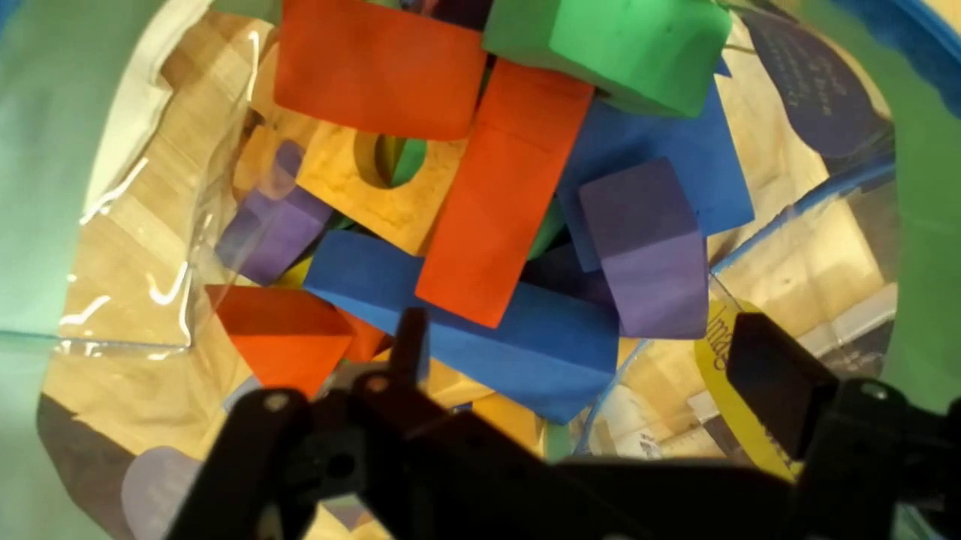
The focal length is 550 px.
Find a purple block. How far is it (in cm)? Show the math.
Pixel: (649, 255)
Edge pixels: (603, 275), (704, 237)
Size in the image = √((704 - 603)² + (275 - 237)²) = 108 px
Actual size ≈ 3.8 cm
Depth = focal length × actual size / size in the image = 550 × 3.8 / 108 = 19.4 cm
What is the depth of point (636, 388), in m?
0.429
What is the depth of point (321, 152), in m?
0.257
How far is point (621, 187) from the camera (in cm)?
21.5
